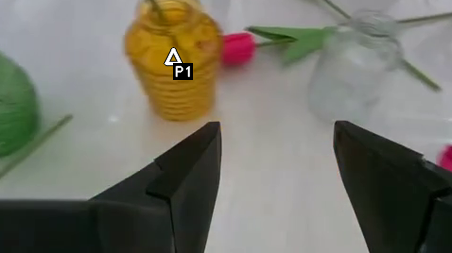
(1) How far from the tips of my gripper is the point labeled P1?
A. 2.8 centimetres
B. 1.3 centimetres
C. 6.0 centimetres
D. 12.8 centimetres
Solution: D
